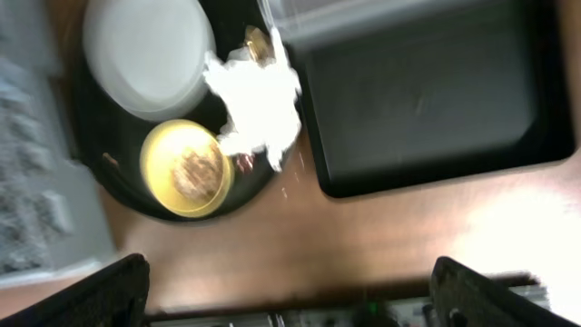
Am I, at my fingertips, closer than 74 centimetres to the yellow bowl located at (x=176, y=135)?
a. No
b. Yes
Answer: b
